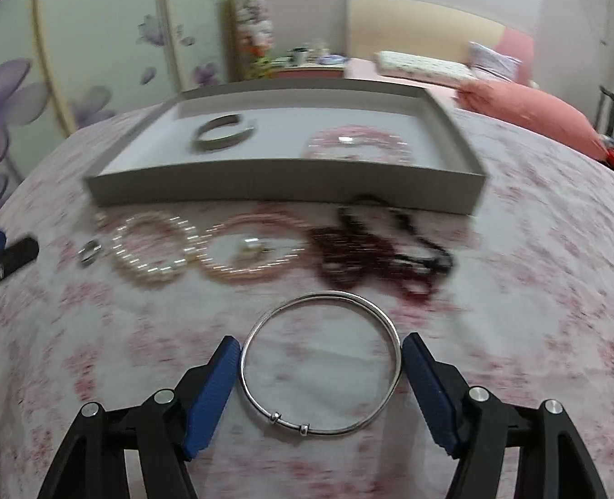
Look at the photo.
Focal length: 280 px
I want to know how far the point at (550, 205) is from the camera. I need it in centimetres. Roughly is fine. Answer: about 19 cm
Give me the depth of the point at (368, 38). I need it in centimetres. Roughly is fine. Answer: about 158 cm
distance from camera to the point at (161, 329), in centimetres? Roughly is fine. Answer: about 13 cm
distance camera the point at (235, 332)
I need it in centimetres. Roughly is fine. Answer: about 13 cm
